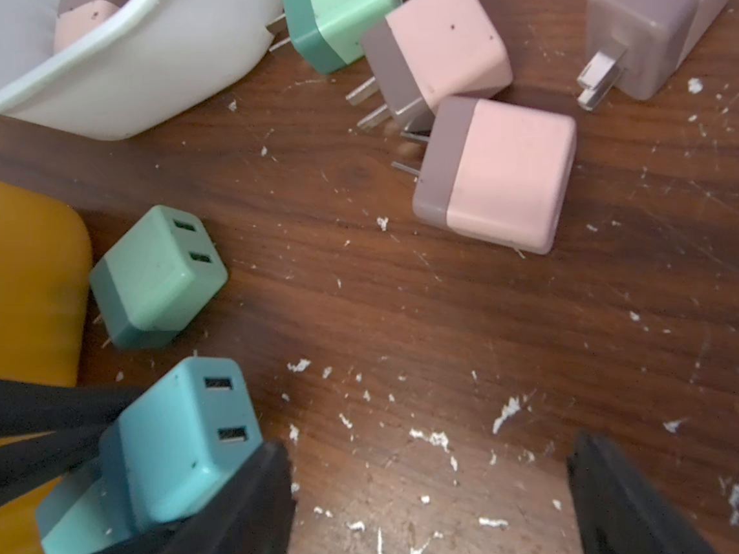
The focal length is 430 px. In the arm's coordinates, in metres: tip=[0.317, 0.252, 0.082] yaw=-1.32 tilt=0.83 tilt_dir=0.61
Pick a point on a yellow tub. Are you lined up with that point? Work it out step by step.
Yellow tub: pixel (0, 257)
Going straight down, the gripper lands at: (484, 427)
Offset right in the picture ≈ -0.201 m
Offset up in the picture ≈ 0.059 m
Picture right, in the arm's axes = (cos(yaw), sin(yaw)) = (cos(-1.32), sin(-1.32)) = (0.248, -0.969)
Picture up, in the arm's axes = (-sin(yaw), cos(yaw)) = (0.969, 0.248)
Move = offset right · picture right + offset up · picture up = -0.201 · (0.248, -0.969) + 0.059 · (0.969, 0.248) = (0.007, 0.209) m
Goal = tip + move = (0.317, 0.252) + (0.007, 0.209) = (0.324, 0.461) m
Distance to move = √(0.007² + 0.209²) = 0.209 m
Lined up (within 0.02 m)? 0.209 ≥ 0.02, so no
